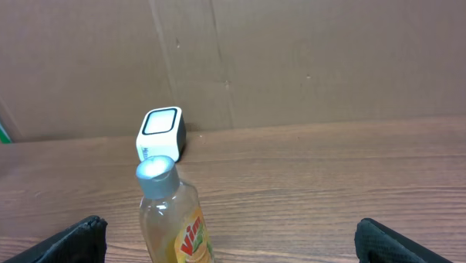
To line the gripper up with the bottle, it needs to move 2 in to the left.
Along where the gripper points, the separation between its tips and the bottle is 3 in.
